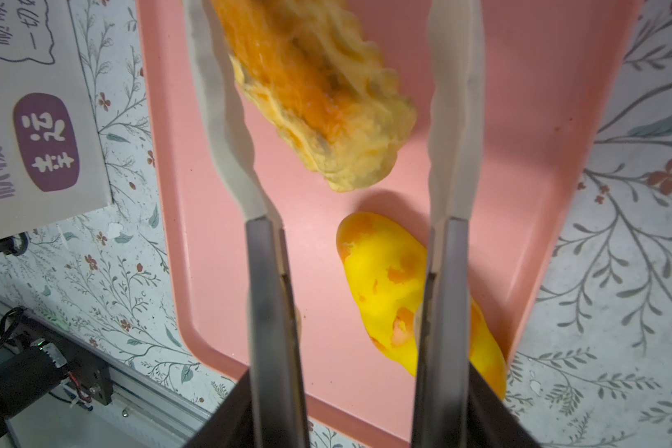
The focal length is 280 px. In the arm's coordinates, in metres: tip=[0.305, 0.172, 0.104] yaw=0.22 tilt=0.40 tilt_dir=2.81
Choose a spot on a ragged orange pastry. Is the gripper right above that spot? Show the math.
Ragged orange pastry: pixel (314, 78)
Spot straight below the gripper: (396, 267)
Gap right in the picture ≈ -0.034 m
Gap up in the picture ≈ 0.087 m
Picture right, in the arm's axes = (cos(yaw), sin(yaw)) = (cos(0.22), sin(0.22)) = (0.976, 0.218)
Picture up, in the arm's axes = (-sin(yaw), cos(yaw)) = (-0.218, 0.976)
Move = gap right × picture right + gap up × picture up = -0.034 × (0.976, 0.218) + 0.087 × (-0.218, 0.976) = (-0.052, 0.077) m
New position = tip + move = (0.305, 0.172) + (-0.052, 0.077) = (0.253, 0.249) m
Length of the move = √((-0.052)² + 0.077²) = 0.093 m
Lined up (within 0.02 m)? 0.093 ≥ 0.02, so no
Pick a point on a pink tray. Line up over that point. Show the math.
Pink tray: pixel (561, 4)
Spot straight below the gripper: (396, 267)
Gap right in the picture ≈ 0.064 m
Gap up in the picture ≈ 0.116 m
Picture right, in the arm's axes = (cos(yaw), sin(yaw)) = (cos(0.22), sin(0.22)) = (0.976, 0.218)
Picture up, in the arm's axes = (-sin(yaw), cos(yaw)) = (-0.218, 0.976)
Move = gap right × picture right + gap up × picture up = 0.064 × (0.976, 0.218) + 0.116 × (-0.218, 0.976) = (0.037, 0.127) m
New position = tip + move = (0.305, 0.172) + (0.037, 0.127) = (0.342, 0.299) m
Length of the move = √(0.037² + 0.127²) = 0.132 m
Already lined up (within 0.02 m)? 0.132 ≥ 0.02, so no
